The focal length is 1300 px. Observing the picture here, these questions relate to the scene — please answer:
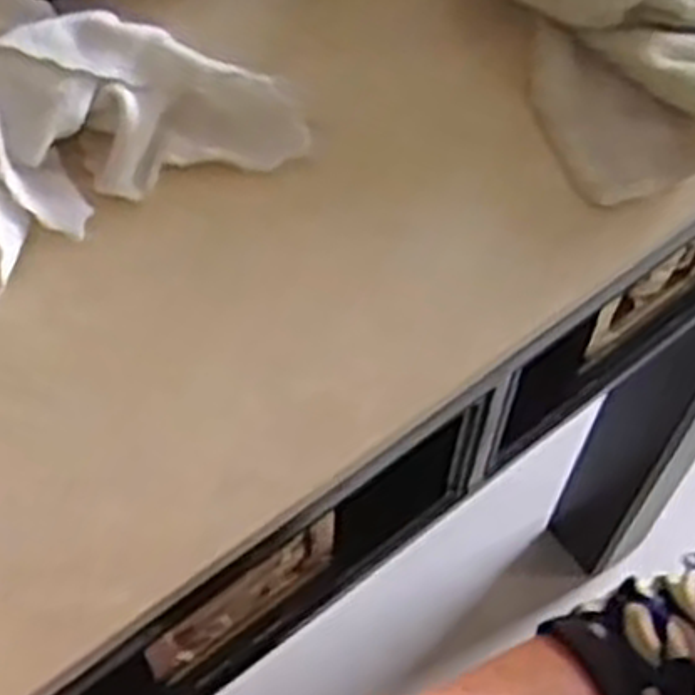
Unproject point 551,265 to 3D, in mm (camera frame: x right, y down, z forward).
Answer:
(80, -32, 506)

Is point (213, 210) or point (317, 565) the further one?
point (317, 565)

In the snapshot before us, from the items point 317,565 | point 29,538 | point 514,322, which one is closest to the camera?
point 29,538

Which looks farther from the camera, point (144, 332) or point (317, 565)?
point (317, 565)

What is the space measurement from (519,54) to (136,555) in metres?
0.25

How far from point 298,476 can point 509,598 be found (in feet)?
3.14

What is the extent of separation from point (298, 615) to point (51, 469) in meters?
0.25

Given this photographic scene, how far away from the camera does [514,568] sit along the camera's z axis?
4.529ft

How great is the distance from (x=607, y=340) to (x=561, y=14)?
0.805 ft

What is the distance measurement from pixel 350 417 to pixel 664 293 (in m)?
0.32

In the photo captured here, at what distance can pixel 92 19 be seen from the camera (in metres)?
0.49

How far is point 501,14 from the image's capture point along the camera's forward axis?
1.757 feet

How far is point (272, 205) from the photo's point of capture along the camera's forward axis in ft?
1.66

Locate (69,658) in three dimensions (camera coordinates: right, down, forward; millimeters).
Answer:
(-91, 102, 425)

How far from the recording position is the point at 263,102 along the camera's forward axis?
512 mm

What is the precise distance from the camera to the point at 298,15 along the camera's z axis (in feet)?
1.78

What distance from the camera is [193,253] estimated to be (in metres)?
0.50

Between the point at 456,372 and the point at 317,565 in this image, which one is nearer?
the point at 456,372

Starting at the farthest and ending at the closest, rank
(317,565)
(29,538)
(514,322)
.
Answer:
(317,565)
(514,322)
(29,538)

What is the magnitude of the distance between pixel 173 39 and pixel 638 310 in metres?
0.33

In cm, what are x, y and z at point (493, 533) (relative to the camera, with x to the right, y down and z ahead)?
(15.9, 20.3, 142.3)

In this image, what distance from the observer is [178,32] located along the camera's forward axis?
523 mm

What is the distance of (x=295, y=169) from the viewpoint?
19.97 inches
